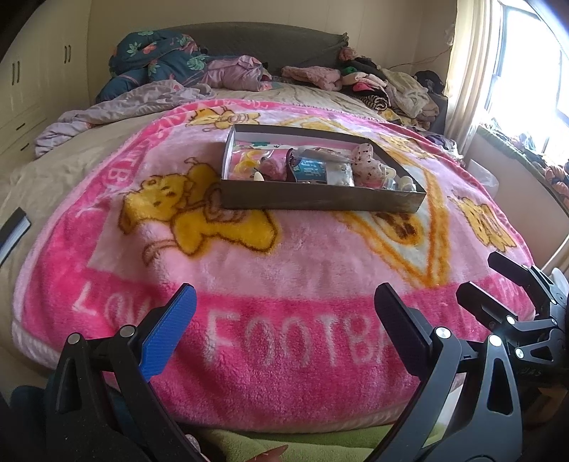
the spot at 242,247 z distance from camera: 221 mm.
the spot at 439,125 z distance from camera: 1447 mm.
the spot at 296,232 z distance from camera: 247 mm.
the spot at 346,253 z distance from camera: 233 mm.
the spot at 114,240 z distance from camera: 203 mm.
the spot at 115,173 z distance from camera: 295 mm.
